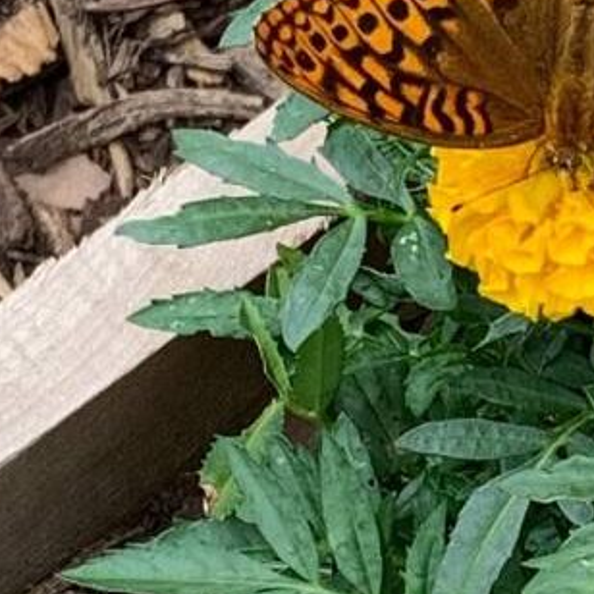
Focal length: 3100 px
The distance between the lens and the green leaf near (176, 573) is 49 centimetres.
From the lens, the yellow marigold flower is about 44 centimetres away.
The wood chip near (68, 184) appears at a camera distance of 67 centimetres.
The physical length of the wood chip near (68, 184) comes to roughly 2 centimetres.
